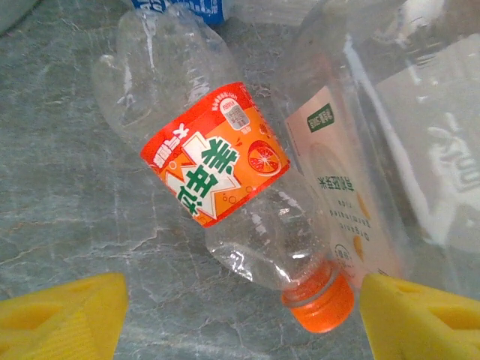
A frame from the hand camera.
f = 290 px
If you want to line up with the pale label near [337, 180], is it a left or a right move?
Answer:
right
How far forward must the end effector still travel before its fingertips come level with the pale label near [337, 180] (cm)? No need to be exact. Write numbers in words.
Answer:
four centimetres
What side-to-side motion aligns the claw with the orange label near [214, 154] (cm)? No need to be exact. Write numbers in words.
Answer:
left by one centimetre
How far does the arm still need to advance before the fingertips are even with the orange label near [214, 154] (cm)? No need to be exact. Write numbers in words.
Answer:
three centimetres
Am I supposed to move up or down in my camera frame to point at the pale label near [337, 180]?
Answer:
up
